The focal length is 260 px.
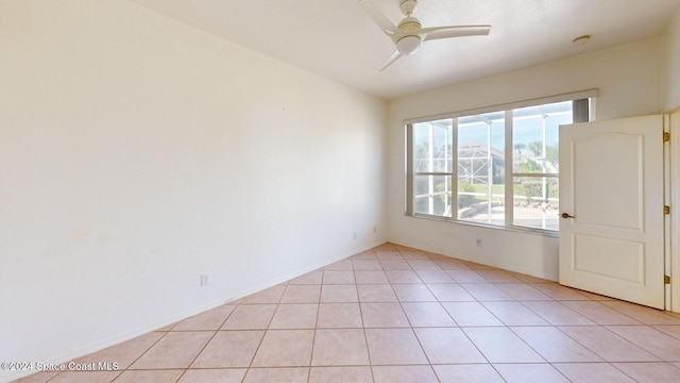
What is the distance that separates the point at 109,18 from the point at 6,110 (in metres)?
0.97

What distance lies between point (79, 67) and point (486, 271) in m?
4.77

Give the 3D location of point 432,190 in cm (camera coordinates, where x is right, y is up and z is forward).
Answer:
(168, 1, 469)

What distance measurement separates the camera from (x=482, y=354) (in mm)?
1935

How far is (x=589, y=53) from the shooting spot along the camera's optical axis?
3.03 meters

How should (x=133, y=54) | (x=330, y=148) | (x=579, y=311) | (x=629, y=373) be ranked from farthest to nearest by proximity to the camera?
(x=330, y=148), (x=579, y=311), (x=133, y=54), (x=629, y=373)

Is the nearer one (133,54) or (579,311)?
(133,54)

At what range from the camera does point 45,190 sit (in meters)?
1.80

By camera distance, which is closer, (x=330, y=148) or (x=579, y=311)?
(x=579, y=311)

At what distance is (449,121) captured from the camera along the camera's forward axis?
4.36 meters

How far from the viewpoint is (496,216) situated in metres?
3.88

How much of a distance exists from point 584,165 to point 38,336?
5164 millimetres

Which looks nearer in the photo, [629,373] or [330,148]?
[629,373]

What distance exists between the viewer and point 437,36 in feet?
6.43

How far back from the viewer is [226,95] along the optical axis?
2.73 meters

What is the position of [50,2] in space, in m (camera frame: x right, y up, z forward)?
(-2.02, 1.31, 1.81)

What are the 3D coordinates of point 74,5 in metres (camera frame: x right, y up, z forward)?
(-1.94, 1.35, 1.89)

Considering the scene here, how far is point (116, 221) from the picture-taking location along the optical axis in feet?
6.87

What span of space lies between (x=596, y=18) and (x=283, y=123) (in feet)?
10.8

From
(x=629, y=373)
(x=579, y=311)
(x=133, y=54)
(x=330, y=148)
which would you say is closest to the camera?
(x=629, y=373)

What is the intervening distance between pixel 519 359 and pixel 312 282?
2.16 meters

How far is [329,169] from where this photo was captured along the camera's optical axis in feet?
12.9

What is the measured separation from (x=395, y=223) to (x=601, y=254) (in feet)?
9.20
